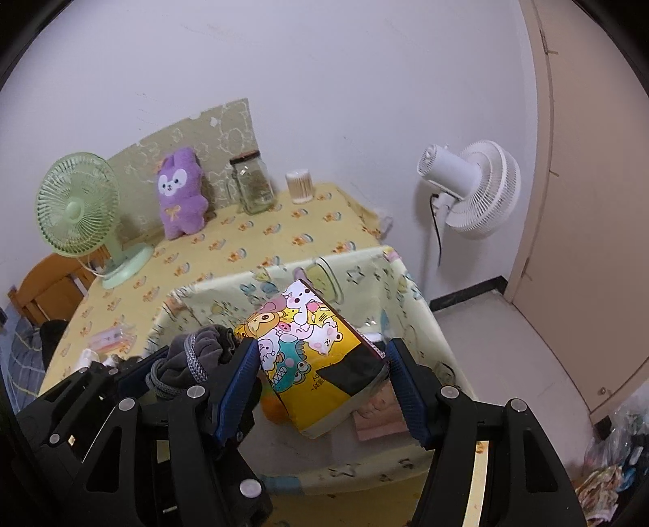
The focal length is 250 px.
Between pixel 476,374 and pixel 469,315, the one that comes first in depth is pixel 476,374.
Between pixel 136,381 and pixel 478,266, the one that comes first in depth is pixel 136,381.
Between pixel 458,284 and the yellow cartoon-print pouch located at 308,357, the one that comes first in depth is the yellow cartoon-print pouch located at 308,357.
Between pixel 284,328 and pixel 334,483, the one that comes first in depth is pixel 334,483.
